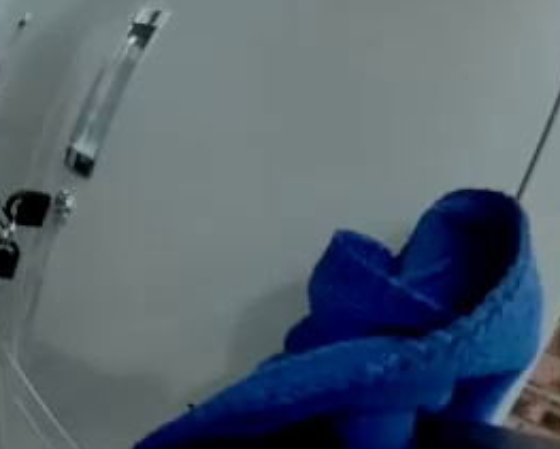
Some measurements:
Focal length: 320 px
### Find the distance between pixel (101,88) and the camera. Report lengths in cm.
20.0 centimetres or so.

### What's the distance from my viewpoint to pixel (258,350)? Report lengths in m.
Roughly 0.125 metres from the viewpoint.

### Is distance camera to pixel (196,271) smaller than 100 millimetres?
no

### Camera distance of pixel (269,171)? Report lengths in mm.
It's 132 millimetres away.

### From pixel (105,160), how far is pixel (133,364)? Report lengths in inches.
Best guess: 4.4 inches.

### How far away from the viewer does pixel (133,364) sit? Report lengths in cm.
The depth is 15.9 centimetres.

